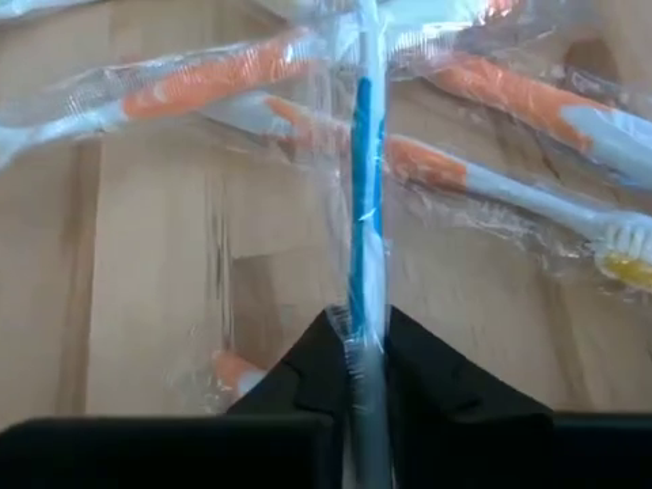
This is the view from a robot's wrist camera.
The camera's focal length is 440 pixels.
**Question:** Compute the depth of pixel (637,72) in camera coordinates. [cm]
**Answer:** 12.5

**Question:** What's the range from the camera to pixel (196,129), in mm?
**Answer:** 140

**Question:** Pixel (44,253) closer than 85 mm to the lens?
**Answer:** no

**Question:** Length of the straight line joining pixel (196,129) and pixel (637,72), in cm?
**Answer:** 13.2

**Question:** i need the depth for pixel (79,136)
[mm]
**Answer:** 139

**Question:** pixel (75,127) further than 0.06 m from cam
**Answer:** yes

